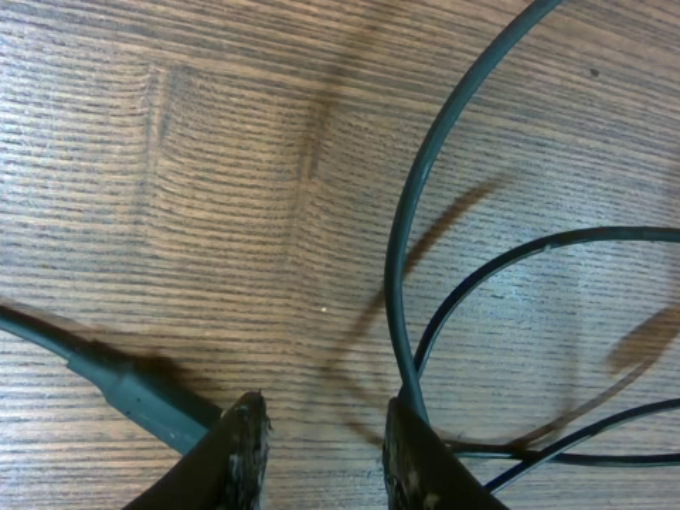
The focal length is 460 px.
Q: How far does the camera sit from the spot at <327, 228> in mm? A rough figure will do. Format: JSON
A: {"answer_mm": 121}
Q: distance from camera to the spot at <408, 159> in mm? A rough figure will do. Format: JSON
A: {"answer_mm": 123}
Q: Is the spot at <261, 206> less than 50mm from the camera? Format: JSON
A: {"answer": false}
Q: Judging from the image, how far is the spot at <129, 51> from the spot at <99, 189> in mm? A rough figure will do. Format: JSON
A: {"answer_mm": 31}
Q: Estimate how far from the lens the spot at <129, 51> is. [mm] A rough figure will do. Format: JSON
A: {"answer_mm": 98}
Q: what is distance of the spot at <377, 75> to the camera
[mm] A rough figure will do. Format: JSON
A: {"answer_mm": 115}
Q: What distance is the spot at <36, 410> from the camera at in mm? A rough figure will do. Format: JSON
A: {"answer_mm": 110}
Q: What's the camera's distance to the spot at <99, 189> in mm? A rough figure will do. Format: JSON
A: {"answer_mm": 103}
